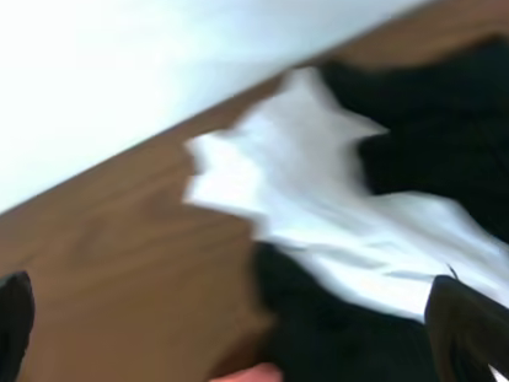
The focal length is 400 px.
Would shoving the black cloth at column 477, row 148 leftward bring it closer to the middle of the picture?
yes
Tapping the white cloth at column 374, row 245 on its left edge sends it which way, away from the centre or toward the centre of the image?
away from the centre
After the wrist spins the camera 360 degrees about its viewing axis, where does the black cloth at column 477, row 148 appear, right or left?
right
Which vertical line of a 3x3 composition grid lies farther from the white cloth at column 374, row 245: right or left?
left
